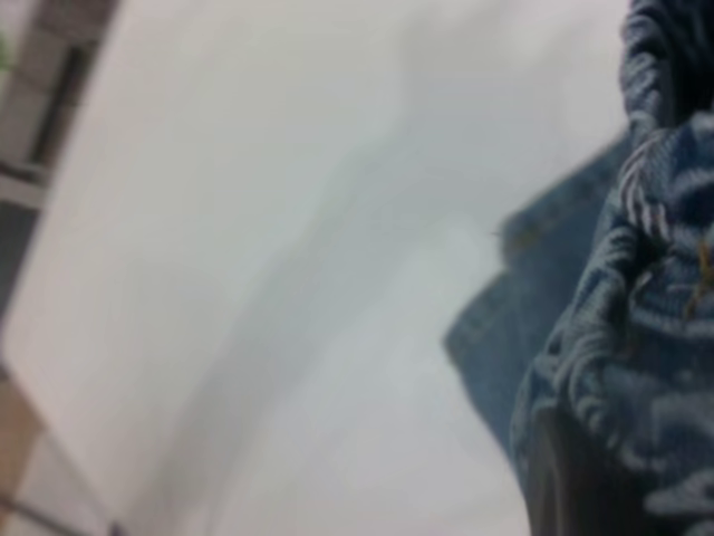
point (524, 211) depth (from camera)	32.7cm.
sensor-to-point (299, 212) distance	45.2cm.
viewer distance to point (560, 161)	32.4cm.
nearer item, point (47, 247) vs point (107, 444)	Point (107, 444).
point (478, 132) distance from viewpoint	36.4cm.
